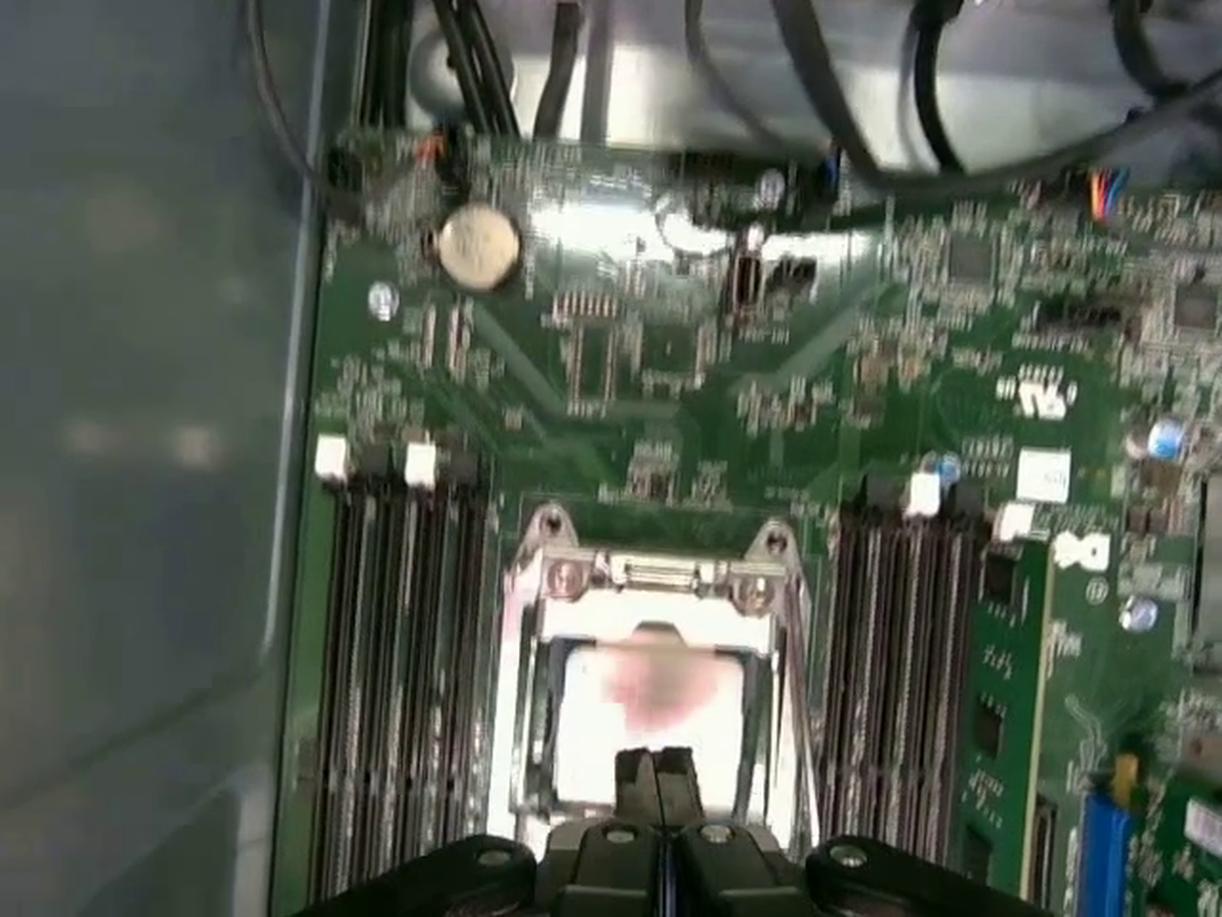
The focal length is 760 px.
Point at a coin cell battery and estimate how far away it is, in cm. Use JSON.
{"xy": [480, 247], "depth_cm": 18.5}
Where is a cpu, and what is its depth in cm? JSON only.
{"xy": [640, 713], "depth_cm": 18.2}
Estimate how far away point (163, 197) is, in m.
0.129
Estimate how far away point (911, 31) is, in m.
0.204
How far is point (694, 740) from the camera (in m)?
0.181
